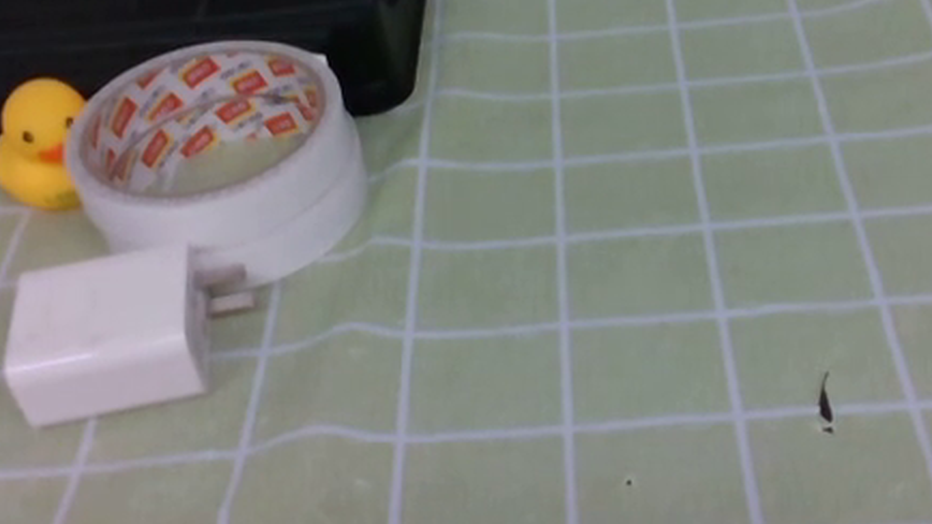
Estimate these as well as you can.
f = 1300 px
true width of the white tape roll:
0.087 m
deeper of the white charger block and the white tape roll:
The white tape roll
